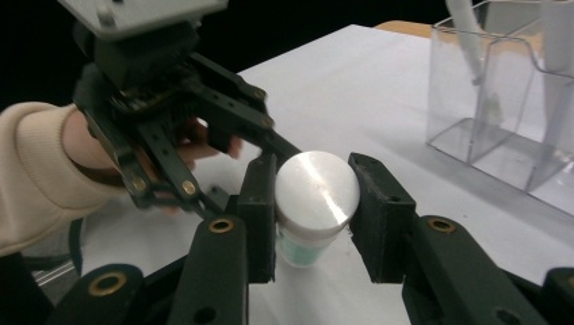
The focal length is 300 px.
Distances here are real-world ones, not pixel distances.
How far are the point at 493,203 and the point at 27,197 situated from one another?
32.9cm

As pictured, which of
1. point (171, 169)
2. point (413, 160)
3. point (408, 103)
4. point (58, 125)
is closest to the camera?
point (171, 169)

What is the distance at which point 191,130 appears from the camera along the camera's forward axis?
218 mm

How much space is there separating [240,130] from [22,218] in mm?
183

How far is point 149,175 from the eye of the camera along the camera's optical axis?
6.08 inches

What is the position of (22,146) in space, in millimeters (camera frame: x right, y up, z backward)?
(-181, 10, -201)

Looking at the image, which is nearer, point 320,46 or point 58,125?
point 58,125

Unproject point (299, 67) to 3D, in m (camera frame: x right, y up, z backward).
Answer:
(0.021, 0.150, -0.464)

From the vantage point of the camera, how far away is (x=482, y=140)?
207 millimetres

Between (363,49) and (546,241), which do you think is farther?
(363,49)

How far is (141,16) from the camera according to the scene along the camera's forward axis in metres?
0.13

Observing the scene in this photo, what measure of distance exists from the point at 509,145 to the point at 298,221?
0.18m

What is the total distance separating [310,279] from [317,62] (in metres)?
0.36

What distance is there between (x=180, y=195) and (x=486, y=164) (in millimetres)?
218

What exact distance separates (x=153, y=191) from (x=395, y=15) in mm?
1382

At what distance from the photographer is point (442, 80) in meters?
0.21

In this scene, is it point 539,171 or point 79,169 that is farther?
point 79,169

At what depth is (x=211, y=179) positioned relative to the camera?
295 millimetres

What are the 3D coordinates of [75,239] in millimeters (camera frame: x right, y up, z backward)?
(-196, -72, -271)

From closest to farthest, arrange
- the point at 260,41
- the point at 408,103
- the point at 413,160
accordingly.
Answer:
the point at 413,160 → the point at 408,103 → the point at 260,41

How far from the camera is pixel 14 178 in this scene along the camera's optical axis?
205 millimetres

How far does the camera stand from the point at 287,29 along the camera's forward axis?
1.04 metres

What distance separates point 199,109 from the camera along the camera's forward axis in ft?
0.59
